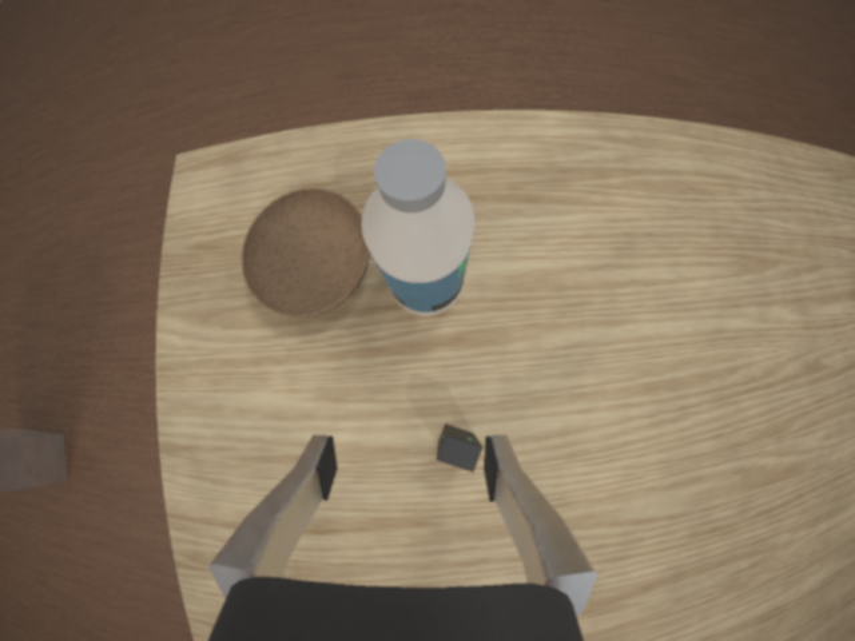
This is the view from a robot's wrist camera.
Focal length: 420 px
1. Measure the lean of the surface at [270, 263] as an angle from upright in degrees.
57
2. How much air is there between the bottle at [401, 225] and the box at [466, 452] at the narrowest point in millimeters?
88
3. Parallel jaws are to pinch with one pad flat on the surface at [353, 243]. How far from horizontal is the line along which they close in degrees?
57
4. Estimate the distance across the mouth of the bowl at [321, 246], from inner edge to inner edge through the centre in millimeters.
107
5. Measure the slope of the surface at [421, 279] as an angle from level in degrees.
89
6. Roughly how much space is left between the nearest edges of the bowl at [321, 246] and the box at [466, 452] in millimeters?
122
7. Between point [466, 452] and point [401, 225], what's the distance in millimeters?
144
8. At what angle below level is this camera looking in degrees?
81
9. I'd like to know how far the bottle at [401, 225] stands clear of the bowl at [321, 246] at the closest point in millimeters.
14
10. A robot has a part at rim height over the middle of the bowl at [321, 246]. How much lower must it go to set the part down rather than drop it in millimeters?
31
